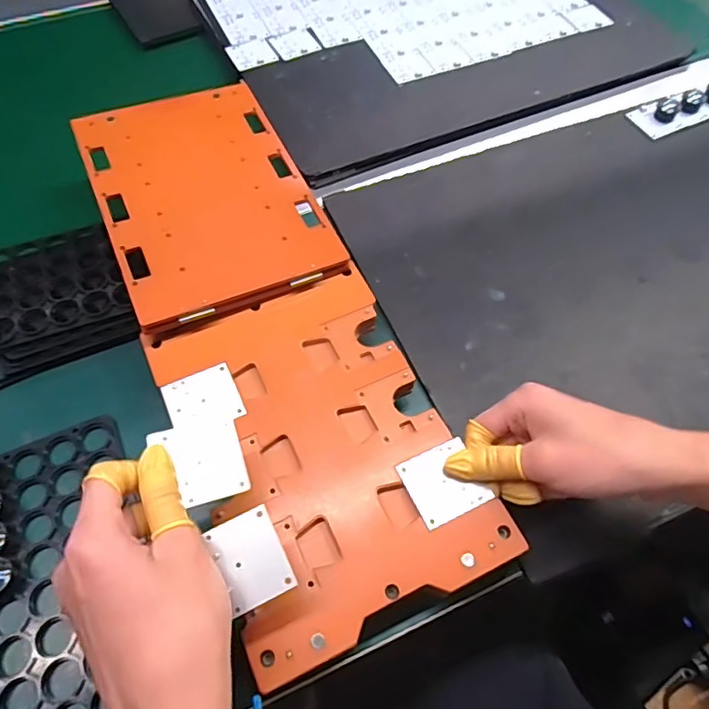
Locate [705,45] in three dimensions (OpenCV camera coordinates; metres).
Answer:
(0.408, -0.358, 0.628)

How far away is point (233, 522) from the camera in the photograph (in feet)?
0.92

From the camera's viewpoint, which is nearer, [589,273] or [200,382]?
[200,382]

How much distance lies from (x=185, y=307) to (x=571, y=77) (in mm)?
484

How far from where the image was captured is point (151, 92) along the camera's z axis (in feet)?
2.57

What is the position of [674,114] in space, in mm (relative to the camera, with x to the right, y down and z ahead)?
(326, -244, 549)

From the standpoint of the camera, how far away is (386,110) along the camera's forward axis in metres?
0.56

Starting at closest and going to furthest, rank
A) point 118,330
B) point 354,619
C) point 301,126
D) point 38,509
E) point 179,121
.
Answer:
point 354,619 < point 38,509 < point 118,330 < point 179,121 < point 301,126

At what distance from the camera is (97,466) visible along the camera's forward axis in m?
0.28

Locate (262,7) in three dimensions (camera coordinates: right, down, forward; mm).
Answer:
(-109, -408, 636)

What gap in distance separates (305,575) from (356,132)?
0.42 meters

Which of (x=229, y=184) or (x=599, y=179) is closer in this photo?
(x=229, y=184)

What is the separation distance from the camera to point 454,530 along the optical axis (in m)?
0.33

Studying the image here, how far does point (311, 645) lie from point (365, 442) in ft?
0.40

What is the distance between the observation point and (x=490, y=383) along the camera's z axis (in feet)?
1.34

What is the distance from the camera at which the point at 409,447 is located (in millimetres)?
351

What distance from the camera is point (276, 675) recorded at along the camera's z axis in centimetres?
28.4

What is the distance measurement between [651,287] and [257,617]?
39.3cm

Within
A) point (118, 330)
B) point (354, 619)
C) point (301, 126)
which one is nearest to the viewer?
point (354, 619)

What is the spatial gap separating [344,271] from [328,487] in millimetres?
170

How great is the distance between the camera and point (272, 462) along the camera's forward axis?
0.35m

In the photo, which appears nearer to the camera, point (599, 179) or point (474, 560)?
point (474, 560)

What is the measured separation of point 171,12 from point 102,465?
0.62 m
